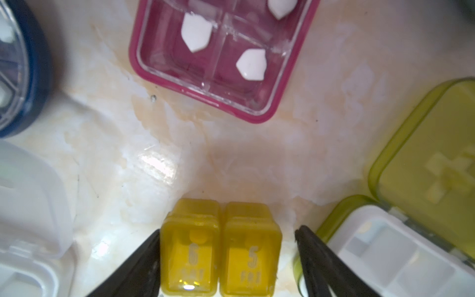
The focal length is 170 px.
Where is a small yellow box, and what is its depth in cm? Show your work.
Position in the image: (190, 235)
Opposite edges: (160, 247), (219, 247)
Span in pixels = 219 − 160 = 59 px
Physical span ≈ 2.7 cm
Distance from the camera = focal length × physical span ÷ span in pixels = 170 × 2.7 ÷ 59 = 7.8 cm
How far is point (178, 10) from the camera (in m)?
0.07
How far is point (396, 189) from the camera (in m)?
0.10
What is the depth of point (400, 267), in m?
0.09
